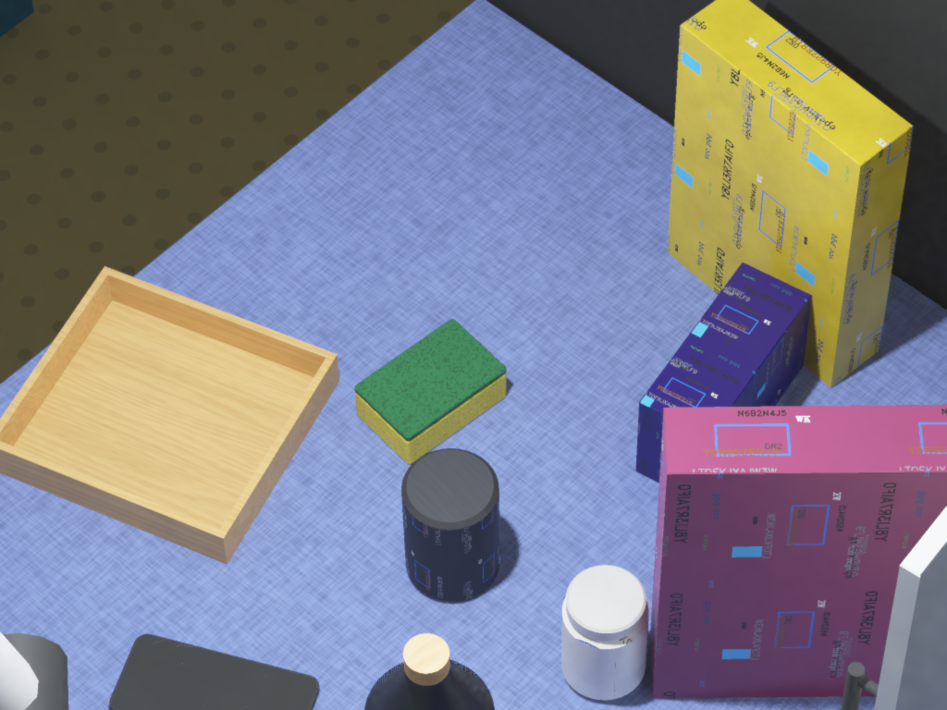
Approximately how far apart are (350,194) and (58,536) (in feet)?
1.348

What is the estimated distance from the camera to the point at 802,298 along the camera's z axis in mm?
2463

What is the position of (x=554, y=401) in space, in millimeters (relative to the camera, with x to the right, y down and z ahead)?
(66, 38, 2526)

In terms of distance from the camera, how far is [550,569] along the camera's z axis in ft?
7.977

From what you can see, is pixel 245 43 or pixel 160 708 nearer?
pixel 160 708

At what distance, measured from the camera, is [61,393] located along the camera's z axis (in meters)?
2.535

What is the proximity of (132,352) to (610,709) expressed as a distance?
0.511 m

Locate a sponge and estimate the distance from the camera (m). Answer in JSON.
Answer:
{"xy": [430, 391], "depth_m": 2.486}

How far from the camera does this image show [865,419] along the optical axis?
7.022 ft

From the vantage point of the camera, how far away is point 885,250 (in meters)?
2.433

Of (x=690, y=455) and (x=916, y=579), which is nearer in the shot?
(x=916, y=579)

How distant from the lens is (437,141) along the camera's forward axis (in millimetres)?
2691

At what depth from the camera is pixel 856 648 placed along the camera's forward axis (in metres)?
2.302

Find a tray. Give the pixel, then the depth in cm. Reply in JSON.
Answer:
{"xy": [165, 413], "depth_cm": 252.1}

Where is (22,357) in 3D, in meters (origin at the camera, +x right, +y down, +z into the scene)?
(-0.523, 0.003, 3.610)

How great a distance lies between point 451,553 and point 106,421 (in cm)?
33.8

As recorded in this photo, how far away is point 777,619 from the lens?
7.444 feet

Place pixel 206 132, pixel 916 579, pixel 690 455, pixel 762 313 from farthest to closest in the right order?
pixel 206 132, pixel 762 313, pixel 690 455, pixel 916 579

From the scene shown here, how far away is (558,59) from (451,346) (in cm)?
35.6
